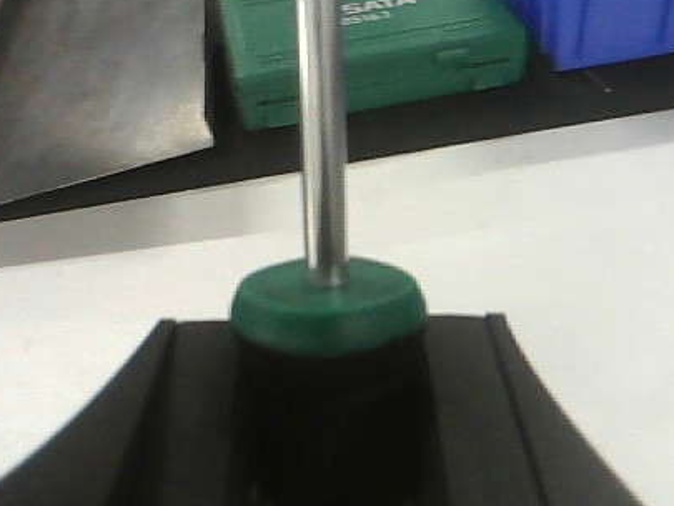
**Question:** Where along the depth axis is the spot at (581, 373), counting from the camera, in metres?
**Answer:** 0.683 m

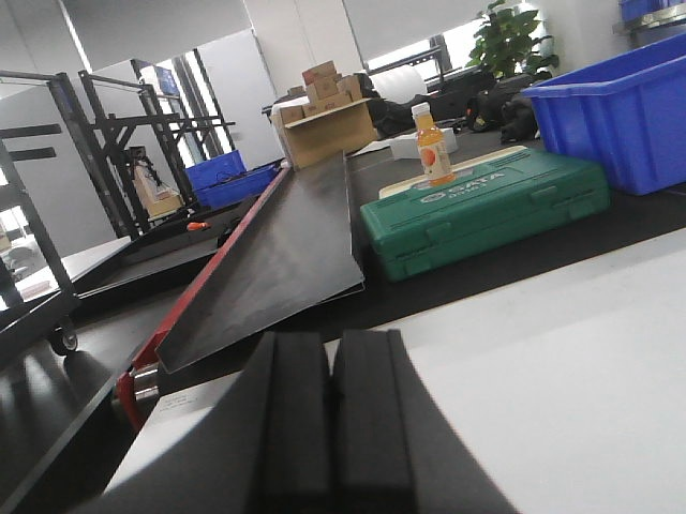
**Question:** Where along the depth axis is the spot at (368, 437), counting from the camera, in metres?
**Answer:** 0.083 m

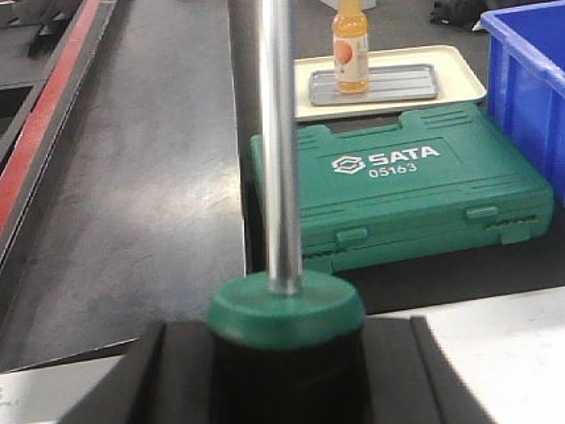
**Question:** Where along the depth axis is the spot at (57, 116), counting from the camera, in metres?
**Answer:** 1.160 m

